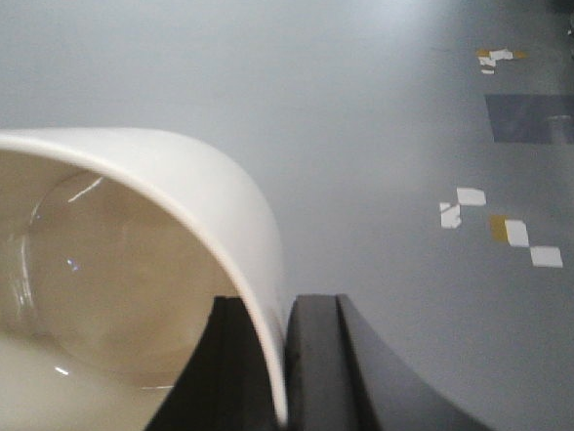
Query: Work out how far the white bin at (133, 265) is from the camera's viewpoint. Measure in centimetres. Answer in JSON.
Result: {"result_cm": 17.3}
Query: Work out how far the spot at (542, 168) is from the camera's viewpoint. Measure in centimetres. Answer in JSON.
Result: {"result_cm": 135.6}
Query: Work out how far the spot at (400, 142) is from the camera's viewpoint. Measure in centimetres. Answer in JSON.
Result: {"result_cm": 144.8}
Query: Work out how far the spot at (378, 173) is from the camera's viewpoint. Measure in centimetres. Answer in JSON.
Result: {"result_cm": 140.5}
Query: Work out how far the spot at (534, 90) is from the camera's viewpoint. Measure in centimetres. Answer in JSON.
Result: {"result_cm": 149.8}
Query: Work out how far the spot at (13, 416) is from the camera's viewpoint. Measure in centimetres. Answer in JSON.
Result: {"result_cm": 15.5}
